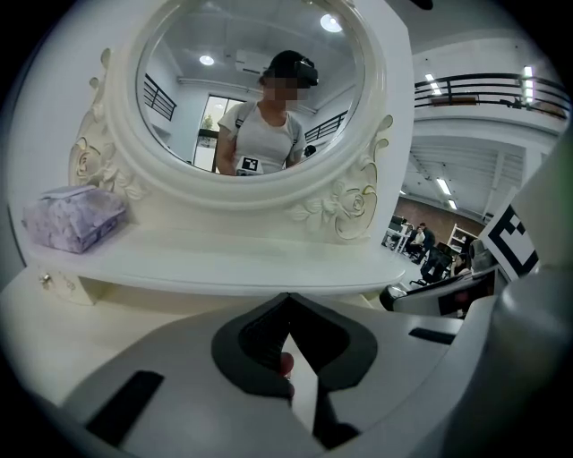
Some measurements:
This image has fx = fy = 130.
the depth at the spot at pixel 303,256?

Roughly 21.5 centimeters.

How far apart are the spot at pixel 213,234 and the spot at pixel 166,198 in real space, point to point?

Roughly 9.2 centimeters.

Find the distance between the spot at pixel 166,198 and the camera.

Roughly 15.6 centimeters.

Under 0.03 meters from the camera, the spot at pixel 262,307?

No.

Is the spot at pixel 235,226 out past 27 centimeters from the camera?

No.

